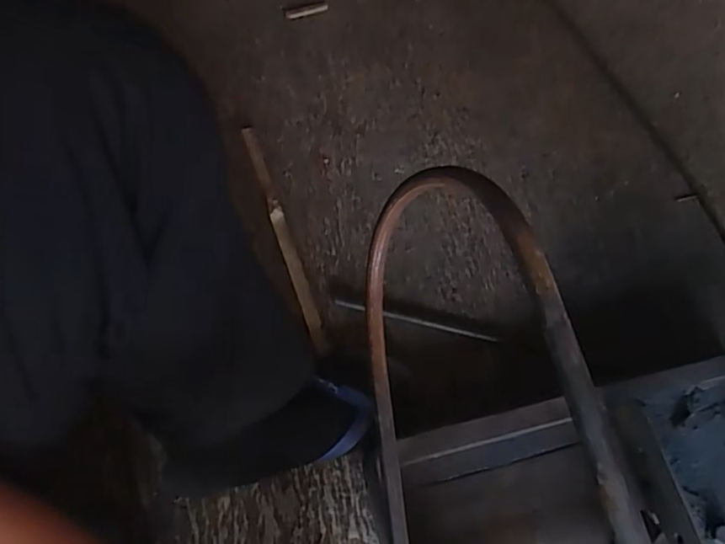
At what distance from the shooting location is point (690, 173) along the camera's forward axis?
79.1 centimetres

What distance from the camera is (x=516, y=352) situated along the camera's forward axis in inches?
25.95

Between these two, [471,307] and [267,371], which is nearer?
[267,371]

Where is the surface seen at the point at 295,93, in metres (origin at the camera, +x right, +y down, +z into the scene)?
(-0.094, -0.251, 0.818)

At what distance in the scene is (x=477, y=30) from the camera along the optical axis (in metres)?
0.863

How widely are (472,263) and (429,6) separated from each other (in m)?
0.417

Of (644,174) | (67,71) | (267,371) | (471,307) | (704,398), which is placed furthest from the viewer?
(644,174)

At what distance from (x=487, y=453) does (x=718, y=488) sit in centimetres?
22.5

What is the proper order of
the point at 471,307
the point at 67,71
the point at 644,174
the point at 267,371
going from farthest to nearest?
1. the point at 644,174
2. the point at 471,307
3. the point at 267,371
4. the point at 67,71

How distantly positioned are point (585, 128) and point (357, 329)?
428 millimetres

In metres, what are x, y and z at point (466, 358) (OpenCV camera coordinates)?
(0.118, 0.097, 0.656)

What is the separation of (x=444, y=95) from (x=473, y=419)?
0.464 metres

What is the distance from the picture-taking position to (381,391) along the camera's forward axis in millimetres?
368

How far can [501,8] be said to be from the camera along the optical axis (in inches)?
34.77

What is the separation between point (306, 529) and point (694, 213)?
2.048 feet

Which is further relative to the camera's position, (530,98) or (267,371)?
(530,98)

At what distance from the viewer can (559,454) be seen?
57.4 centimetres

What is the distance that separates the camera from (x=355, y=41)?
0.852 metres

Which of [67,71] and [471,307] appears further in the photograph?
[471,307]

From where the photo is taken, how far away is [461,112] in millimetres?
810

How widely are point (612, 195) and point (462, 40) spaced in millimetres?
312

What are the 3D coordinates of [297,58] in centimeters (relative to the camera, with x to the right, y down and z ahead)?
(-9.5, -31.4, 85.8)

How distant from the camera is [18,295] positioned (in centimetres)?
25.9
